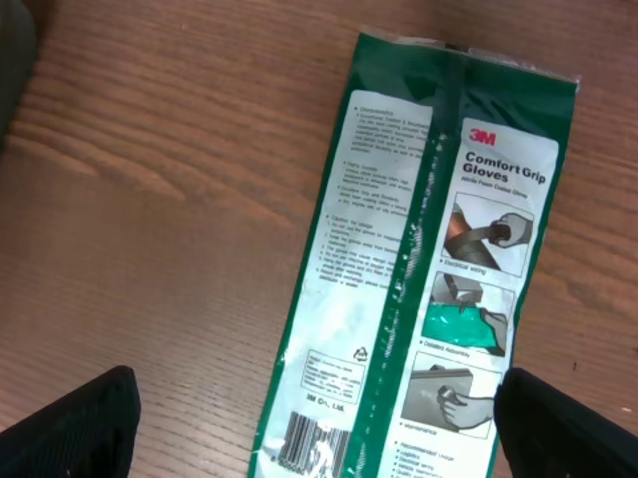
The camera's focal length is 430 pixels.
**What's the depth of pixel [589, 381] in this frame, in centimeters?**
25.6

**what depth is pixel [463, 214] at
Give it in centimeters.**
25.1

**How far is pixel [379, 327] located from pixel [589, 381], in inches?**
5.1

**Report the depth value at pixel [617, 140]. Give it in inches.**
10.5

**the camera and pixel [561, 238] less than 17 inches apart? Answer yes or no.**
yes

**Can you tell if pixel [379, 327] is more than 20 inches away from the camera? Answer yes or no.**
no

